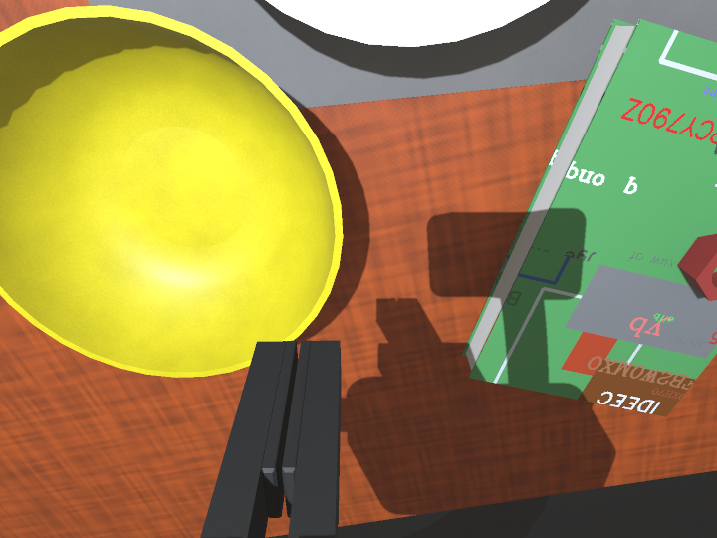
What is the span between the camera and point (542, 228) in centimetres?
20.3

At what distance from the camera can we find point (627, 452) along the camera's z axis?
30.1cm

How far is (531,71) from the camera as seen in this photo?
0.626ft

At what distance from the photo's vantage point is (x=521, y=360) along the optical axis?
0.238m

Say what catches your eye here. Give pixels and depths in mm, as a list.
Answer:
- book [614, 236]: 205 mm
- bowl [157, 193]: 212 mm

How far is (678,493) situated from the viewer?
1.475 meters

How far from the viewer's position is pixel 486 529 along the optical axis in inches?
61.61

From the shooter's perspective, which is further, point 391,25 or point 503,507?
point 503,507

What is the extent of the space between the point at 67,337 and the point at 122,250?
0.046 m

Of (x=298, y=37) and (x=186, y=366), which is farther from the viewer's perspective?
(x=186, y=366)

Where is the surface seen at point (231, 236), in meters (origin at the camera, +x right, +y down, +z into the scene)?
(-0.061, -0.016, 0.222)

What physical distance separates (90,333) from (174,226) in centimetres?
6.0

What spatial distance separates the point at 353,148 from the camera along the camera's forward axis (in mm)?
207

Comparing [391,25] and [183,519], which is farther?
[183,519]

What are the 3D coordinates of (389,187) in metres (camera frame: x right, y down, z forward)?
(0.015, -0.038, 0.215)

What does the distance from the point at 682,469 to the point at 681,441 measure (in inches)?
1.11

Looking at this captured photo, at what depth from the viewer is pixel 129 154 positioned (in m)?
0.203

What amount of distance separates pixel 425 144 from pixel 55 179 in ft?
0.529
